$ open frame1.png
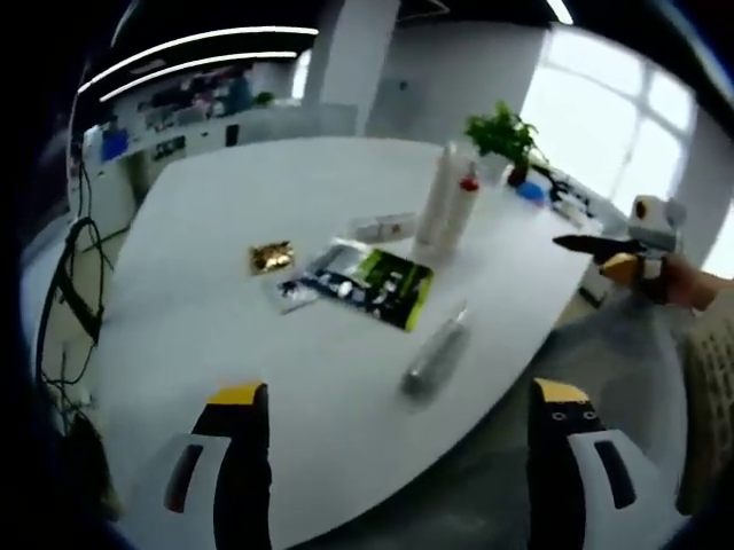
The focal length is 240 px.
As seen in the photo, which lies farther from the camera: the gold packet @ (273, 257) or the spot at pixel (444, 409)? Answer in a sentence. As for the gold packet @ (273, 257) and the spot at pixel (444, 409), the farther away is the gold packet @ (273, 257).
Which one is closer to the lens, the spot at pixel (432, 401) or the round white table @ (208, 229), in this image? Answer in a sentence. Of the spot at pixel (432, 401) and the round white table @ (208, 229), the lower depth value goes to the spot at pixel (432, 401).
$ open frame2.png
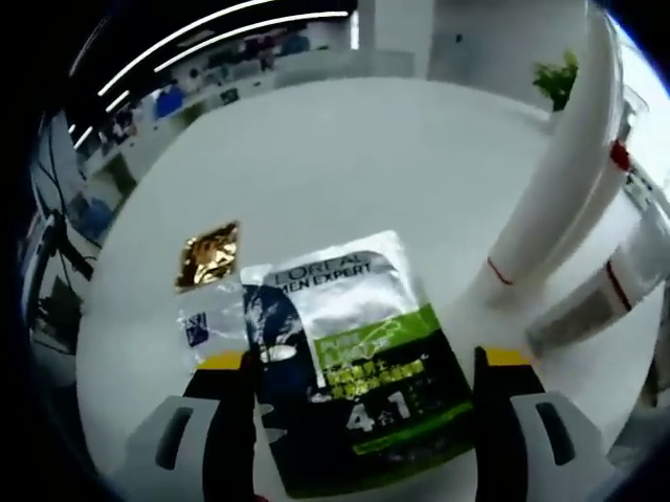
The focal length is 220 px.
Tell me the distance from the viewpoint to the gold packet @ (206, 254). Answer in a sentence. From where the picture was taken, the gold packet @ (206, 254) is about 16.4 cm away.
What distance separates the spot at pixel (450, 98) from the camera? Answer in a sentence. The camera is separated from the spot at pixel (450, 98) by 49.2 cm.
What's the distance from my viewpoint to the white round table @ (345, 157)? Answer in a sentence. In this image, the depth of the white round table @ (345, 157) is roughly 24.5 cm.
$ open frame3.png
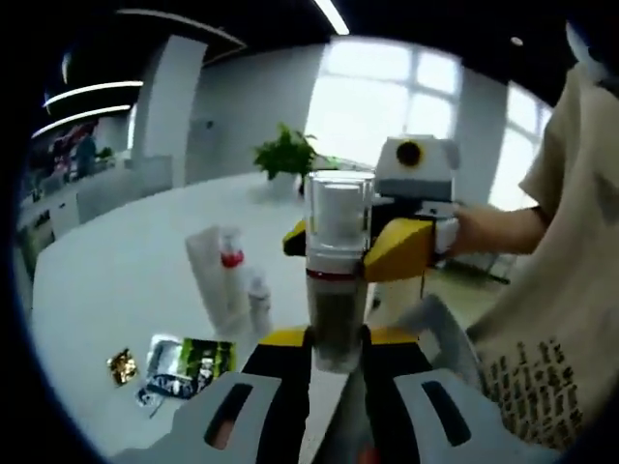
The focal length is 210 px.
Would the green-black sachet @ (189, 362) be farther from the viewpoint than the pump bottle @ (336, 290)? Yes
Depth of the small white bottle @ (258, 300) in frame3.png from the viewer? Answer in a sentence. The range from the camera to the small white bottle @ (258, 300) in frame3.png is 28.0 cm.
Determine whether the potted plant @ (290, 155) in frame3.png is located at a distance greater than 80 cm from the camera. Yes
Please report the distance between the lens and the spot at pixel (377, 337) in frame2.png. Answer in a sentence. The depth of the spot at pixel (377, 337) in frame2.png is 12.2 cm.
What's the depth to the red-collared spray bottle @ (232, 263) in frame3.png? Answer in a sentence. The z-distance from the camera to the red-collared spray bottle @ (232, 263) in frame3.png is 27.7 cm.
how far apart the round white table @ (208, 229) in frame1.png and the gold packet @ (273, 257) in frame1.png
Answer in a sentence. The Euclidean distance from the round white table @ (208, 229) in frame1.png to the gold packet @ (273, 257) in frame1.png measures 16.4 cm.
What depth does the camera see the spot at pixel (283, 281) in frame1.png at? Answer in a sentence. The spot at pixel (283, 281) in frame1.png lies at roughly 27.9 cm from the camera.
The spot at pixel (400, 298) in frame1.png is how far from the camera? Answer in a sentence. The camera depth at the spot at pixel (400, 298) in frame1.png is 29.5 cm.
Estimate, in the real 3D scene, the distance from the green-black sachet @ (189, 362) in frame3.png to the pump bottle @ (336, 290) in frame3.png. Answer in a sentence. The direct distance between the green-black sachet @ (189, 362) in frame3.png and the pump bottle @ (336, 290) in frame3.png works out to 30.6 cm.
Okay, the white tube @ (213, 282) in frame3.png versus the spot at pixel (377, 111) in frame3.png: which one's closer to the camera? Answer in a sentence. Between the spot at pixel (377, 111) in frame3.png and the white tube @ (213, 282) in frame3.png, the nearer to the camera turns out to be the white tube @ (213, 282) in frame3.png.
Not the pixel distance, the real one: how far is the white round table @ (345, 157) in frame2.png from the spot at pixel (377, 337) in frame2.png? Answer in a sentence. The Euclidean distance from the white round table @ (345, 157) in frame2.png to the spot at pixel (377, 337) in frame2.png measures 20.7 cm.
